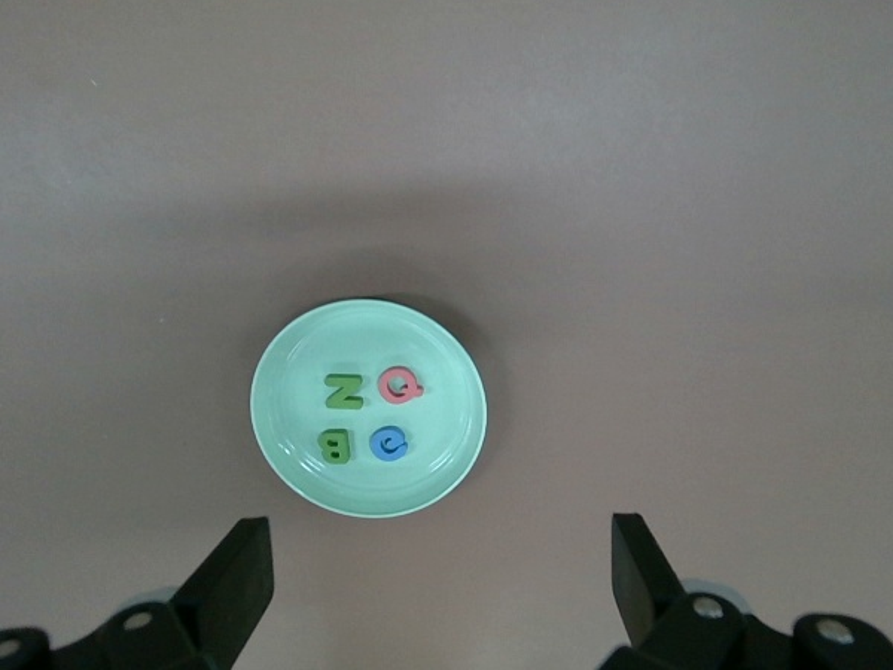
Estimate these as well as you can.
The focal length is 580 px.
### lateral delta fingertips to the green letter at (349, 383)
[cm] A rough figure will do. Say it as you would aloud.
ten centimetres left

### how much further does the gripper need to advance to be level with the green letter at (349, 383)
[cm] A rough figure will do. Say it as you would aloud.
thirty-three centimetres

